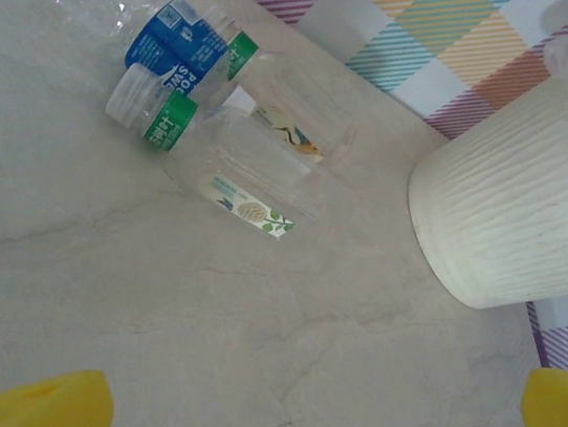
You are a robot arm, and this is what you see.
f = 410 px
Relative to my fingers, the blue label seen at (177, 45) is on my left.
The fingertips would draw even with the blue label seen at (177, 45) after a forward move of 234 millimetres.
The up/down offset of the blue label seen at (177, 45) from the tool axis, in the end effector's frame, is 67 millimetres up.
